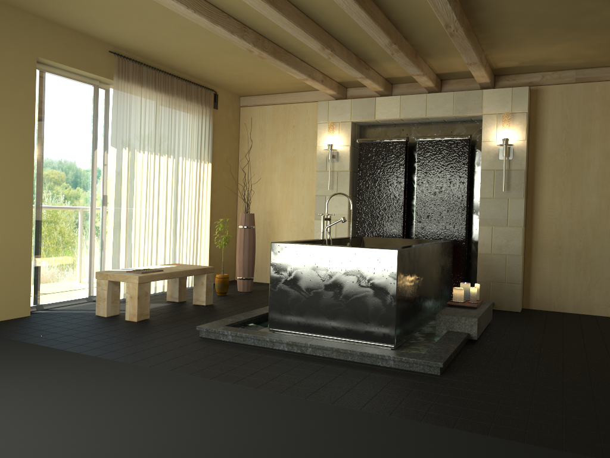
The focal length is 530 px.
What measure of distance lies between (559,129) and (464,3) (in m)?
2.43

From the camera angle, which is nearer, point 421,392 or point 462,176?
point 421,392

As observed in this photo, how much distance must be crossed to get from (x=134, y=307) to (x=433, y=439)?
307 centimetres

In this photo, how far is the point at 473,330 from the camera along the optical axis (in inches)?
165

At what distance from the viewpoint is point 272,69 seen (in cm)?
616

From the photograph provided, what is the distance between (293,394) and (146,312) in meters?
2.27

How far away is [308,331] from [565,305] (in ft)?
10.7

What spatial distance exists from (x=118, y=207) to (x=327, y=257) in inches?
105

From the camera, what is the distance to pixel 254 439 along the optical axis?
90.7 inches

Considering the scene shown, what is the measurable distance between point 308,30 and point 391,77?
2.11 m

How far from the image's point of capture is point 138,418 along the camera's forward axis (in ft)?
8.17

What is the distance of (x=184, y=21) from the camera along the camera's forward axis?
4.69 metres

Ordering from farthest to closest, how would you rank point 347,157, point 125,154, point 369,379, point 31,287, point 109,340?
1. point 347,157
2. point 125,154
3. point 31,287
4. point 109,340
5. point 369,379

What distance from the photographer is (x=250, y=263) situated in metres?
6.55

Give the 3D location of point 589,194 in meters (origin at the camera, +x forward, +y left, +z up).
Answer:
(5.69, -3.07, 0.28)

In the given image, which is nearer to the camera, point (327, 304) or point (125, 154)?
point (327, 304)

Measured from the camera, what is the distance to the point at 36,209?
16.2 feet

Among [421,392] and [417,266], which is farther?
[417,266]

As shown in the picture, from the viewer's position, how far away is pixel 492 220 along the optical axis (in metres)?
5.81

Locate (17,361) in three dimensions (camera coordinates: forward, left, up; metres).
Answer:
(3.33, 1.81, -0.89)

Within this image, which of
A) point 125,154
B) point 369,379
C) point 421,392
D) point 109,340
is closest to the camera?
point 421,392

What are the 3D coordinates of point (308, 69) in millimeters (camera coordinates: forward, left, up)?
(5896, -43, 1689)

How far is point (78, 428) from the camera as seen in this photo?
236cm
